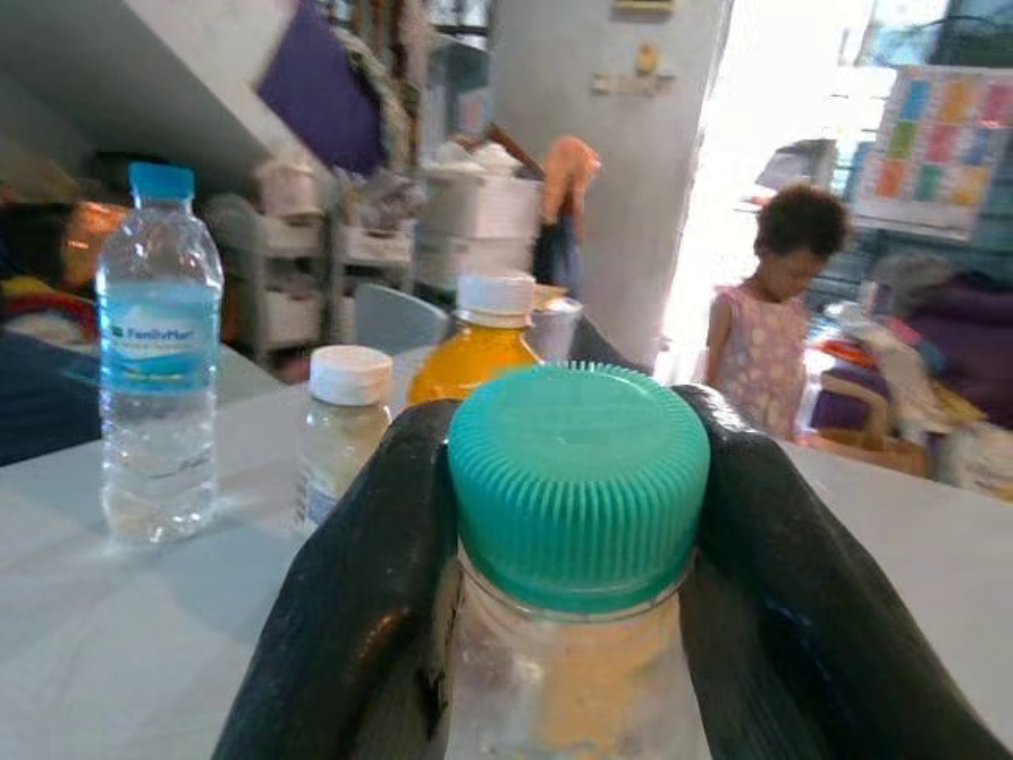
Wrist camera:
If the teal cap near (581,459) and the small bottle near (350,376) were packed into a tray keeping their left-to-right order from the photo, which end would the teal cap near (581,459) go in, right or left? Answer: right
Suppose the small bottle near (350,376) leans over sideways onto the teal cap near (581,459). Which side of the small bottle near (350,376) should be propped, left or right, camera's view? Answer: right
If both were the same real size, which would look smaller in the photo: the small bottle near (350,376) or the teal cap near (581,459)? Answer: the small bottle
